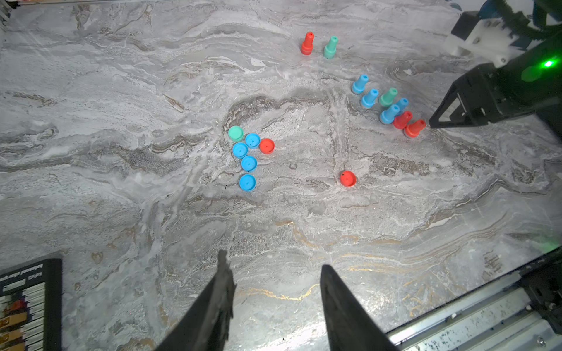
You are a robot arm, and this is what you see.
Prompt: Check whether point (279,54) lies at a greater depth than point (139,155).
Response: yes

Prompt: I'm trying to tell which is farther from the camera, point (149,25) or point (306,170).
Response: That would be point (149,25).

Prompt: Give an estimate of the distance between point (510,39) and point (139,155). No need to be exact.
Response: Close to 535 mm.

